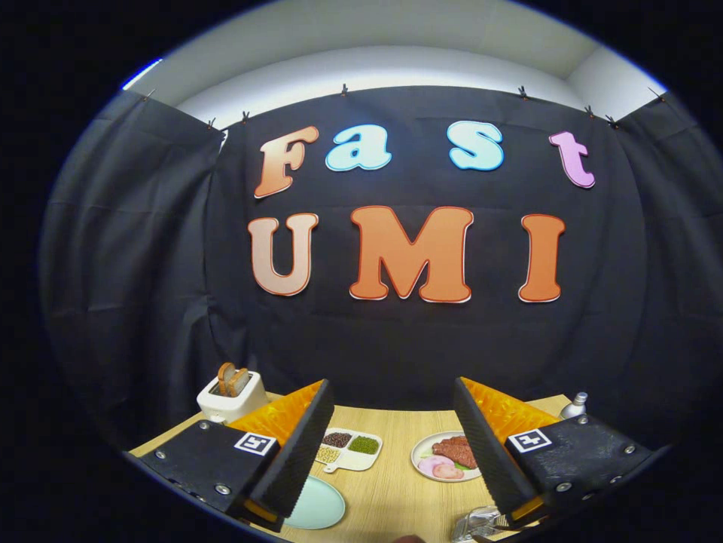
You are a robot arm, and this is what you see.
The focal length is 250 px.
[INFO] nearest to cam (the spot at [533, 356]|the white toaster at [230, 400]): white toaster at [230, 400]
[INFO] depth order the small bottle at [575, 405] vs the spot at [329, 133] - farther: spot at [329, 133]
[INFO] the spot at [437, 185] camera depth (inches): 23.3
[INFO] the spot at [590, 369] distance from lens (inches): 18.9
[INFO] distance camera to the spot at [396, 292] (inches): 25.5
